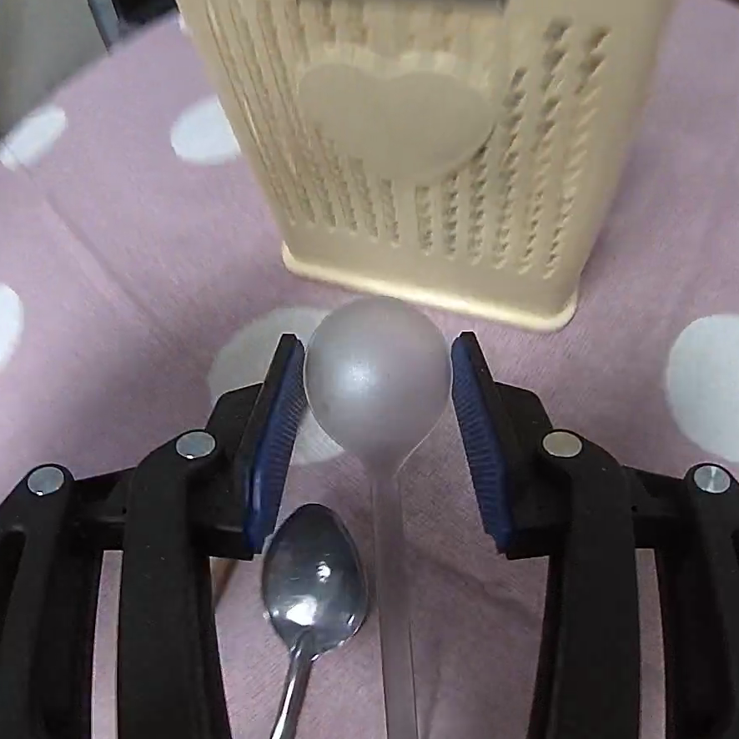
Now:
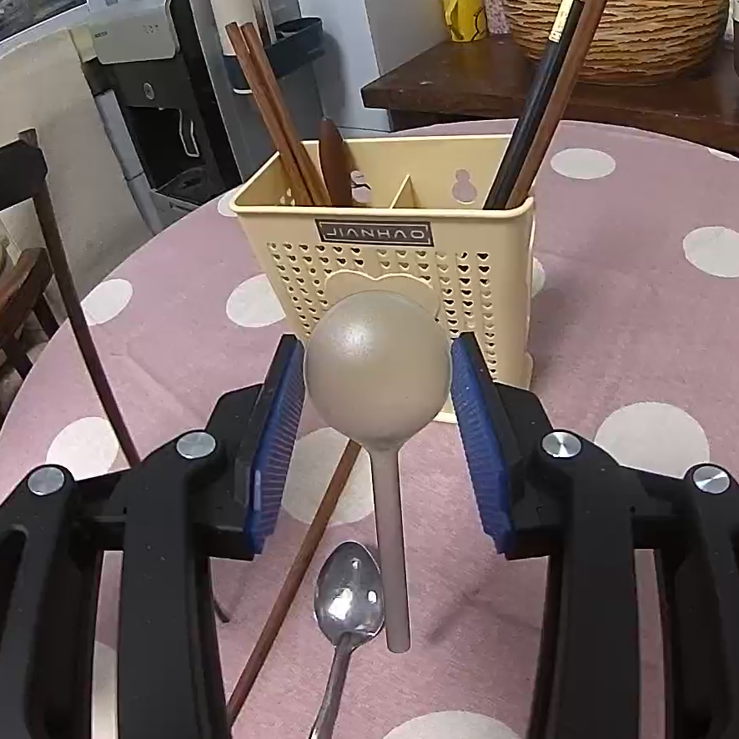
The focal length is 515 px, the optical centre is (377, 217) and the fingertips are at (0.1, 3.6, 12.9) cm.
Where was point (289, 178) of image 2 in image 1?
out of view
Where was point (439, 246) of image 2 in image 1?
[515, 7]
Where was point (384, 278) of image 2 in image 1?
[403, 67]
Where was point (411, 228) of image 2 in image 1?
out of view
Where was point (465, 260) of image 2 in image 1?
[554, 47]
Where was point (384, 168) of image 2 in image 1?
out of view
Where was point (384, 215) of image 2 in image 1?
out of view
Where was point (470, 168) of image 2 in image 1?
out of view
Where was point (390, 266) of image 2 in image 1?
[418, 43]
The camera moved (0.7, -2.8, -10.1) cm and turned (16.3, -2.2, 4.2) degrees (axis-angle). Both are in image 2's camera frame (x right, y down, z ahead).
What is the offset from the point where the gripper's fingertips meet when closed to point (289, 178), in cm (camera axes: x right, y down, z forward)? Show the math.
In image 1: out of view, so can't triangulate
Estimated depth ≈ 28.1 cm
Right of the camera = (x − centre x) × depth ÷ focal length = (289 − 377) × 28.1 ÷ 515 = -4.8 cm
Down from the camera = (y − centre y) × depth ÷ focal length = (178 − 217) × 28.1 ÷ 515 = -2.1 cm
Offset = (right, down, depth) − fingertips = (-4.8, -2.1, 28.1) − (0.1, 3.6, 12.9) = (-4.9, -5.7, 15.2) cm
If I closed now, would that point be between the fingertips? no
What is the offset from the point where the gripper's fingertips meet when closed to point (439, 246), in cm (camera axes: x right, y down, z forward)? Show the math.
In image 1: (515, 7)
Lens distortion: too large to triangulate
Estimated depth ≈ 21.2 cm
Right of the camera = (x − centre x) × depth ÷ focal length = (439 − 377) × 21.2 ÷ 515 = 2.6 cm
Down from the camera = (y − centre y) × depth ÷ focal length = (246 − 217) × 21.2 ÷ 515 = 1.2 cm
Offset = (right, down, depth) − fingertips = (2.6, 1.2, 21.2) − (0.1, 3.6, 12.9) = (2.5, -2.4, 8.3) cm
If I closed now, would that point be between the fingertips? no
